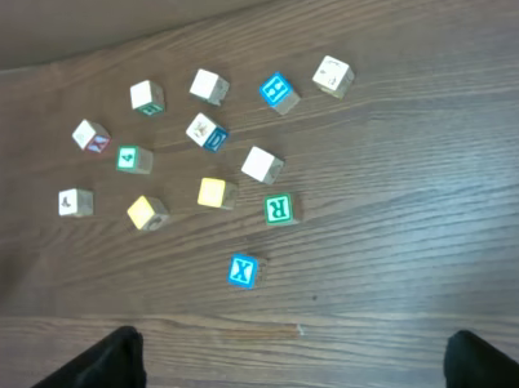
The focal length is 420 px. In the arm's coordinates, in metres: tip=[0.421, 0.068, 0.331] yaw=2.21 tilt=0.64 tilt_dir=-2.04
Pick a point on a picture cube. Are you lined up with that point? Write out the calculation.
Picture cube: pixel (264, 165)
Spot straight below the gripper: (414, 279)
Offset right in the image ≈ -0.151 m
Offset up in the image ≈ 0.119 m
Image right, in the arm's axes = (cos(yaw), sin(yaw)) = (cos(2.21), sin(2.21)) = (-0.597, 0.803)
Image up, in the arm's axes = (-sin(yaw), cos(yaw)) = (-0.803, -0.597)
Move = offset right * image right + offset up * image up = -0.151 * (-0.597, 0.803) + 0.119 * (-0.803, -0.597) = (-0.005, -0.192) m
New position = tip + move = (0.421, 0.068) + (-0.005, -0.192) = (0.416, -0.124) m
Distance to move = sqrt((-0.005)^2 + (-0.192)^2) = 0.192 m
Lined up (within 0.02 m)? 0.192 >= 0.02, so no
